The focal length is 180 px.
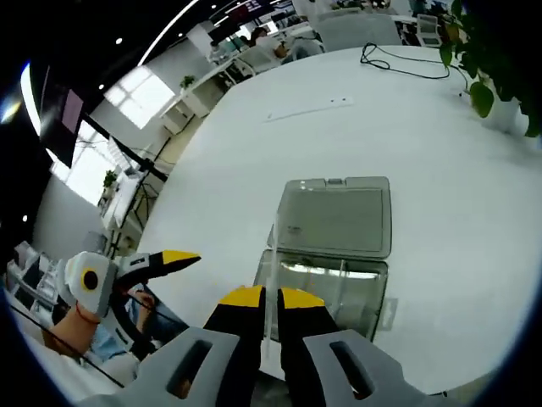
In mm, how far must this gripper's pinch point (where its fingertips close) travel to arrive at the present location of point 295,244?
119

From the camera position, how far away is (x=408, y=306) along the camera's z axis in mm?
148

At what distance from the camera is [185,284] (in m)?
0.35

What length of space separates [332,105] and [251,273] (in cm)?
43.5

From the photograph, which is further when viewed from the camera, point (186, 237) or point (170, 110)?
point (170, 110)

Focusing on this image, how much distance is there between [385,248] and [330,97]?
42.9cm

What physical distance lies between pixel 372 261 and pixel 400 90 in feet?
1.50

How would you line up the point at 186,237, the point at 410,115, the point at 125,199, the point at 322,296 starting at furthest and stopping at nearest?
the point at 125,199 → the point at 186,237 → the point at 410,115 → the point at 322,296

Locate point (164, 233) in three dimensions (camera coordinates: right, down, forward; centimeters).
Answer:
(-33.9, 8.3, 49.3)

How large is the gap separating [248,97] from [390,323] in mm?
887

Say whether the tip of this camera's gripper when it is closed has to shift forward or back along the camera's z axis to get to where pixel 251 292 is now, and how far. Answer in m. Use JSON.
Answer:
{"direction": "back", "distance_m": 0.027}

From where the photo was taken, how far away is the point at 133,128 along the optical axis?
334.8 centimetres

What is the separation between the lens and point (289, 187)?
292 millimetres

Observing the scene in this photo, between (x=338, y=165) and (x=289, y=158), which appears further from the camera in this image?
(x=289, y=158)

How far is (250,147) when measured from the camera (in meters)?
0.47

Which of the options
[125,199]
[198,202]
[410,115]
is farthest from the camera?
[125,199]

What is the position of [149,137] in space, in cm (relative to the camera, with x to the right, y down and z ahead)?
(-331.4, -189.1, 377.4)

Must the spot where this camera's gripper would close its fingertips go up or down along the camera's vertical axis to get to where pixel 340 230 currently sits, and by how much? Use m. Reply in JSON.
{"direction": "up", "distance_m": 0.032}

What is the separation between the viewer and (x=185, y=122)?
405.3 centimetres

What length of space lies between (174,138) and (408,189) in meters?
5.21

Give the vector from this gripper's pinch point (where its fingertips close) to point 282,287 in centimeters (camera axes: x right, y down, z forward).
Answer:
(1.2, 5.6, 12.2)

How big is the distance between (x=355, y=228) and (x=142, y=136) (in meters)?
5.28

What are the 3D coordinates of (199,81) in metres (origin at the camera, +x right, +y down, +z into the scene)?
(-1.543, -2.687, 2.916)

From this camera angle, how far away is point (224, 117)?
0.70 metres

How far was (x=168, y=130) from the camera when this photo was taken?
417.0 centimetres

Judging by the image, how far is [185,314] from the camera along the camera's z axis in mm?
308

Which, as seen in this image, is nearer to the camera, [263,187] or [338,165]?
[338,165]
